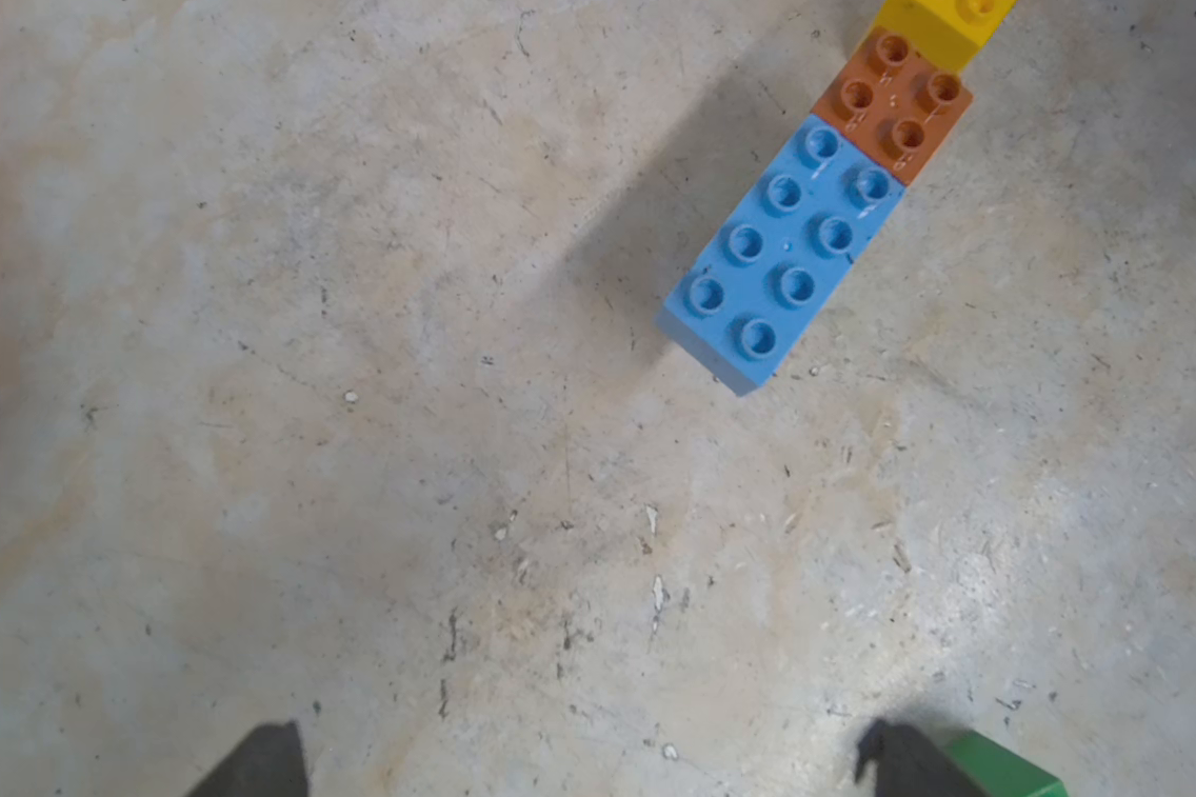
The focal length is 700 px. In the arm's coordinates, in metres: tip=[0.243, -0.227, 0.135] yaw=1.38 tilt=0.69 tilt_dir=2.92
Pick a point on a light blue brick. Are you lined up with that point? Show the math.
Light blue brick: at (782, 253)
Spot straight below the gripper: (552, 612)
Offset right in the picture ~ 0.058 m
Offset up in the picture ~ 0.087 m
Picture right, in the arm's axes = (cos(yaw), sin(yaw)) = (cos(1.38), sin(1.38)) = (0.190, 0.982)
Picture up, in the arm's axes = (-sin(yaw), cos(yaw)) = (-0.982, 0.190)
Move = offset right * picture right + offset up * picture up = 0.058 * (0.190, 0.982) + 0.087 * (-0.982, 0.190) = (-0.074, 0.073) m
Goal = tip + move = (0.243, -0.227) + (-0.074, 0.073) = (0.169, -0.154) m
Distance to move = sqrt((-0.074)**2 + 0.073**2) = 0.104 m
Lined up (within 0.02 m)? 0.104 >= 0.02, so no
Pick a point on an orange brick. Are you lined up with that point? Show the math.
Orange brick: at (894, 104)
Spot straight below the gripper: (552, 612)
Offset right in the picture ~ 0.090 m
Offset up in the picture ~ 0.124 m
Picture right, in the arm's axes = (cos(yaw), sin(yaw)) = (cos(1.38), sin(1.38)) = (0.190, 0.982)
Picture up, in the arm's axes = (-sin(yaw), cos(yaw)) = (-0.982, 0.190)
Move = offset right * picture right + offset up * picture up = 0.090 * (0.190, 0.982) + 0.124 * (-0.982, 0.190) = (-0.105, 0.112) m
Goal = tip + move = (0.243, -0.227) + (-0.105, 0.112) = (0.138, -0.115) m
Distance to move = sqrt((-0.105)**2 + 0.112**2) = 0.154 m
Lined up (within 0.02 m)? 0.154 >= 0.02, so no
